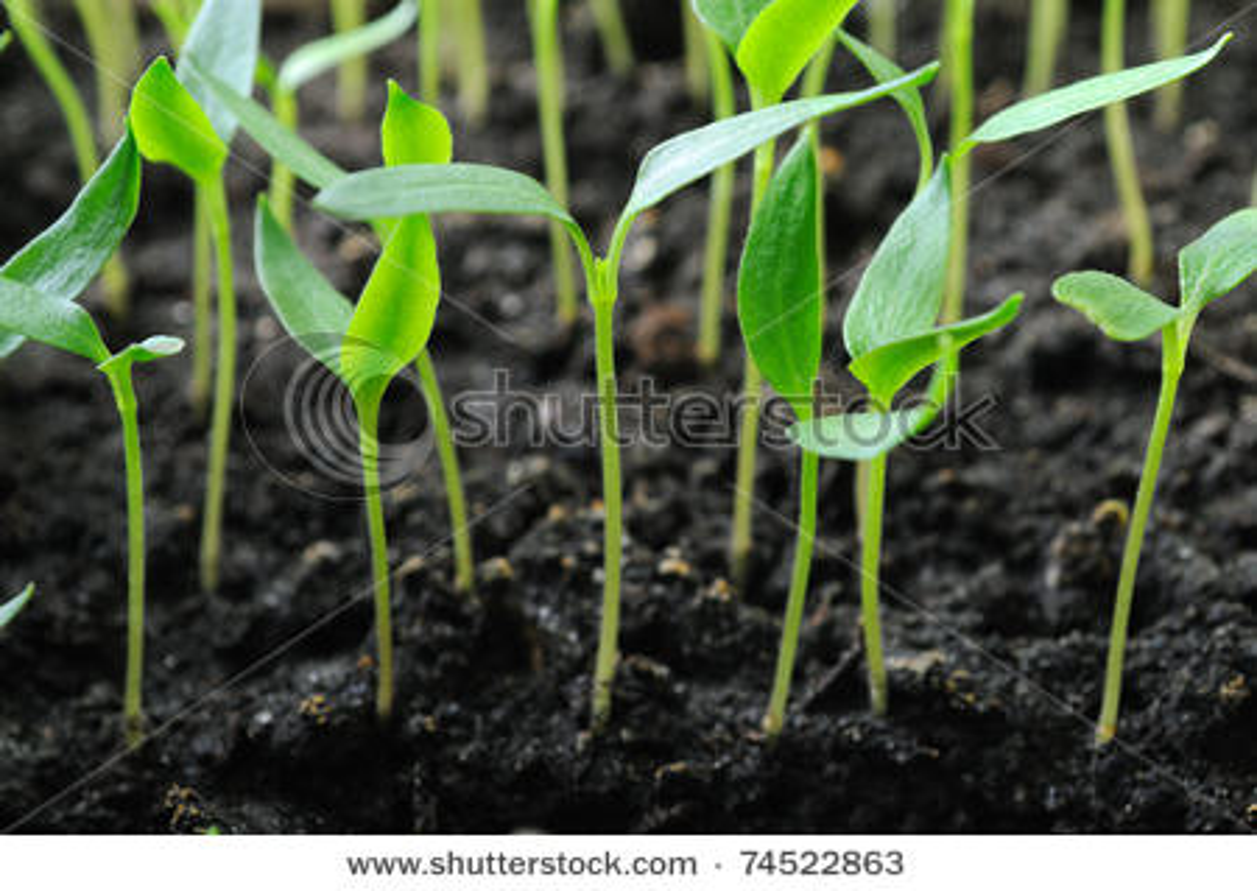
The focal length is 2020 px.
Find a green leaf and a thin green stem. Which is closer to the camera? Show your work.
Green leaf: at (741, 141), depth ≈ 15.0 cm
Thin green stem: at (610, 501), depth ≈ 17.7 cm
Depths: 15.0 < 17.7
Answer: green leaf
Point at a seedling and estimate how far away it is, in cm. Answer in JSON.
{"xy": [331, 174], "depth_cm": 17.0}
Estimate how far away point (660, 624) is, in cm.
19.8
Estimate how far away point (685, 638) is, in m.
0.197
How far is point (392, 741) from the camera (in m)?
0.190
